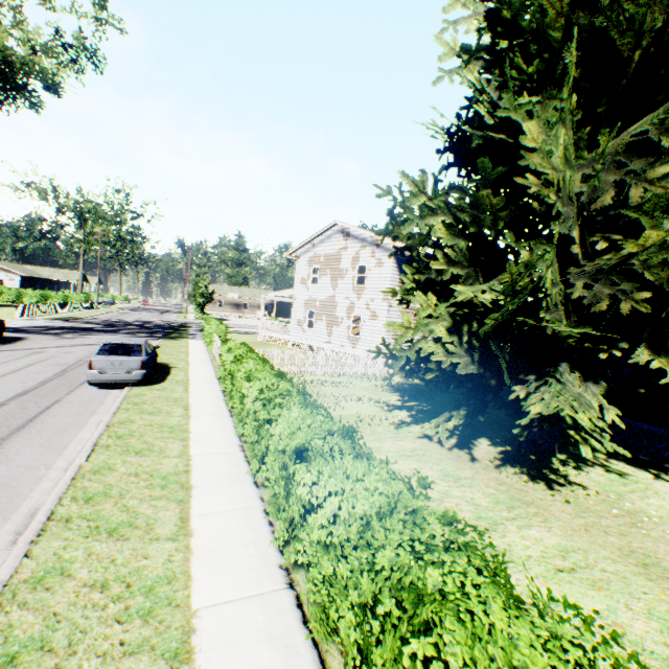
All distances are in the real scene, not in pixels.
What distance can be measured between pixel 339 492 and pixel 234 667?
5.99 ft

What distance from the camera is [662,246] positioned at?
224 inches

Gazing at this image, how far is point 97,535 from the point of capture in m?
4.67

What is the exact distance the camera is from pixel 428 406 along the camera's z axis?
14.0 m

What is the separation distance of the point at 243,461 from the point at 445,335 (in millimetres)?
5630

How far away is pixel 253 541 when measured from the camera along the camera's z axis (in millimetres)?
4859

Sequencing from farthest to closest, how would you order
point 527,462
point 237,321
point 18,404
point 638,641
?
point 237,321, point 18,404, point 527,462, point 638,641

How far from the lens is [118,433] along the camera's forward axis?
8.08m

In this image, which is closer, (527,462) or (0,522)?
(0,522)

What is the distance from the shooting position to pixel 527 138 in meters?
7.10

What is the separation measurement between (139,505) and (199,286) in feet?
173

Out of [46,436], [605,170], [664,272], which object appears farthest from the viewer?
[46,436]

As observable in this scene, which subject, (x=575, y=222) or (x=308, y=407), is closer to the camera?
(x=308, y=407)

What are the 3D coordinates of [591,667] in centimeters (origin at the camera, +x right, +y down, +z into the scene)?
(157, 204, 205)

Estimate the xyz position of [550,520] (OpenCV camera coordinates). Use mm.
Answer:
(4109, 3532, 6367)

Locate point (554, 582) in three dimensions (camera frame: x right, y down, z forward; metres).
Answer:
(3.14, 3.55, 4.78)

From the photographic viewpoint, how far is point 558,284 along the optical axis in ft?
23.7

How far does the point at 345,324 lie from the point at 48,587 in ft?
69.4

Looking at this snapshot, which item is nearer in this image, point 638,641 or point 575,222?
point 638,641

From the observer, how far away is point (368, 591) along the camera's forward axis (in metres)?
2.43

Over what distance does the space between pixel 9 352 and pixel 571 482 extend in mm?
23085

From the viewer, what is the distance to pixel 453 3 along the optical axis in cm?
1034

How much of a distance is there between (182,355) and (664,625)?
66.1 ft
